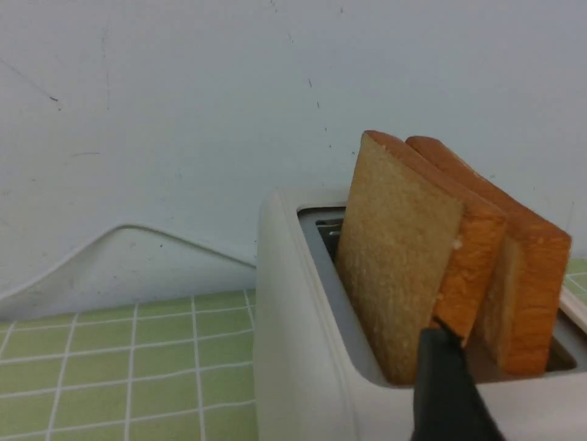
How far off is the bread machine at pixel (x=291, y=368) from the spot at pixel (x=137, y=252)? (Unit: centimetres) 33.7cm
For this image, determine the depth of the bread machine at pixel (x=291, y=368). (Unit: centimetres) 21.8cm
The spot at pixel (x=462, y=372) — depth? (Unit: centimetres) 9.4cm
depth from camera for the spot at pixel (x=137, y=252)
(Unit: centimetres) 52.2cm
